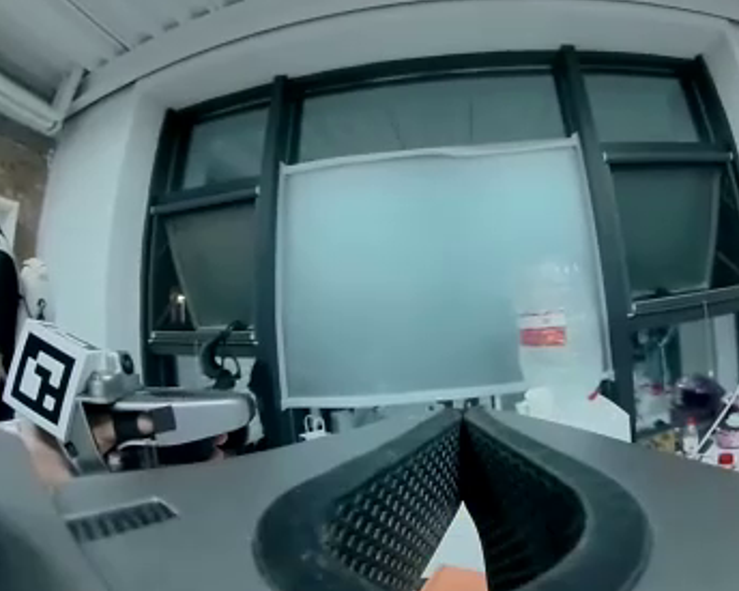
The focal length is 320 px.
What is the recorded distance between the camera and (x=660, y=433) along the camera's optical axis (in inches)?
39.77

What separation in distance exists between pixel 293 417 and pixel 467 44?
6.921 ft

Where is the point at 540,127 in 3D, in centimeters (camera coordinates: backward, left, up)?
(-142.1, -87.5, 90.2)

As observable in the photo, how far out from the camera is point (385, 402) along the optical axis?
1.549 meters

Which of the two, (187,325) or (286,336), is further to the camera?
(187,325)

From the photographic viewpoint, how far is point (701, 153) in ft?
3.192

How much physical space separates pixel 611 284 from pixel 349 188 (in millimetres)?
1342

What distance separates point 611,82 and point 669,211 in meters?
0.861

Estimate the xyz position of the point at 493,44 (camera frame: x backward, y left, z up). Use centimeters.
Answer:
(-131.5, -57.0, 132.2)

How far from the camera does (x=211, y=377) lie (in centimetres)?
120.5

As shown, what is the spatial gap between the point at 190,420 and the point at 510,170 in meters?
1.558

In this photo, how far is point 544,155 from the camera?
1335 mm

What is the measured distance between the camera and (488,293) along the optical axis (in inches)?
55.76

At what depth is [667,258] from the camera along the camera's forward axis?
4.111 feet

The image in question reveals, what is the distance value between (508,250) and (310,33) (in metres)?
1.476

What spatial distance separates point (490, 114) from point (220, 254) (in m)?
1.708

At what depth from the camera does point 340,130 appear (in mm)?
1739

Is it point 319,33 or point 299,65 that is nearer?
point 319,33

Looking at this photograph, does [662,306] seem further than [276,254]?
No

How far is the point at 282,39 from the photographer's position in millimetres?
1426

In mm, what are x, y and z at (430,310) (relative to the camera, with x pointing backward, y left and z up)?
(-1489, -275, -72)
